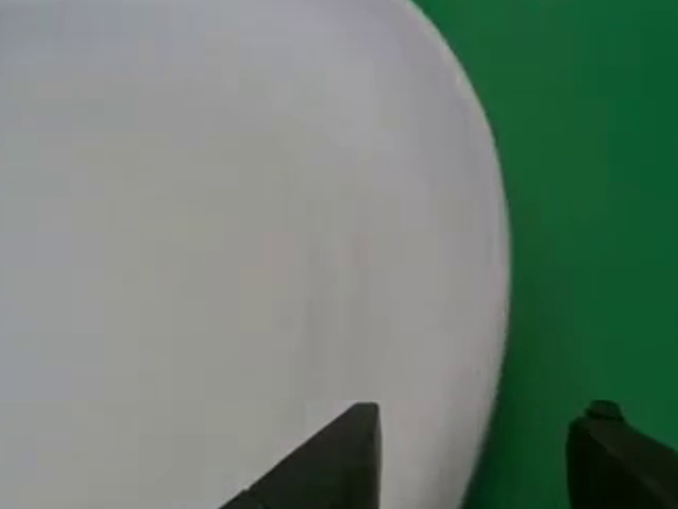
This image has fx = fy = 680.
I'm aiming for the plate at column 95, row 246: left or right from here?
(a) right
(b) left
b
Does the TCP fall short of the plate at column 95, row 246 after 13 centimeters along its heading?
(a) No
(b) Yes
a
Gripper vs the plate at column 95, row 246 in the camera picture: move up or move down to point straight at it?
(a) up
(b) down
a
